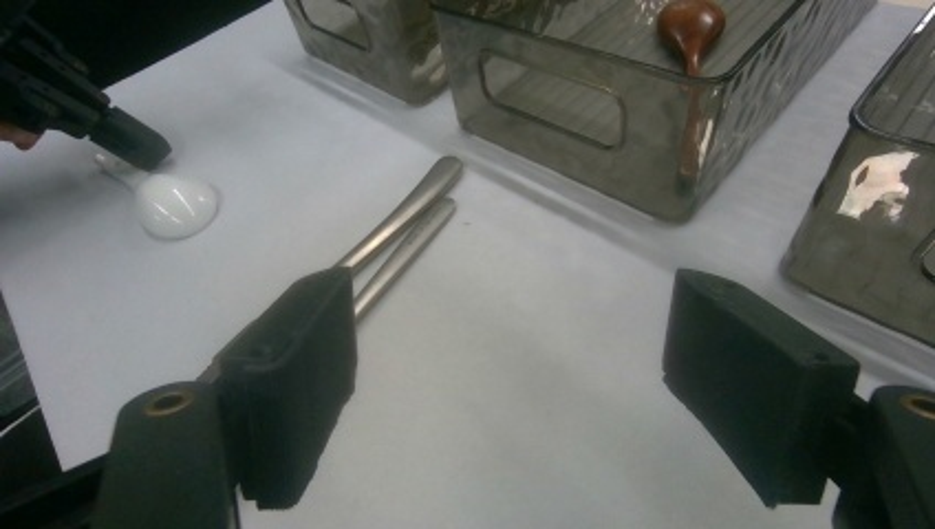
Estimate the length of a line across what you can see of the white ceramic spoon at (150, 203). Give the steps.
Physical span: about 3.5 cm
Opposite edges: (143, 229), (158, 176)
Span in the image = sqrt((158 - 143)^2 + (229 - 176)^2) = 55 px
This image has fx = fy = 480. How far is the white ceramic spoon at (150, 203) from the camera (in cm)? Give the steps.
Distance = focal length * physical span / span in the image = 480 * 3.5 / 55 = 30.5 cm
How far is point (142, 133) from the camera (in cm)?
31.1
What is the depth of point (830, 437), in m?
0.067
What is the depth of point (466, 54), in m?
0.243
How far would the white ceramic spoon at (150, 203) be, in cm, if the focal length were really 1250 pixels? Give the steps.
Distance = focal length * physical span / span in the image = 1250 * 3.5 / 55 = 79.5 cm
